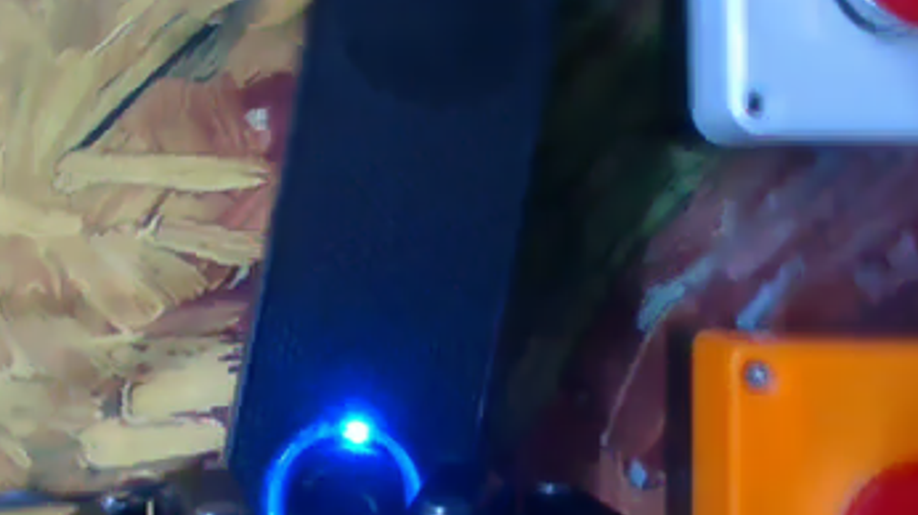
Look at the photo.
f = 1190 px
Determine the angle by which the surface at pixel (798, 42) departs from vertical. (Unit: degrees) Approximately 88°
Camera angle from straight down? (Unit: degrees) Approximately 5°
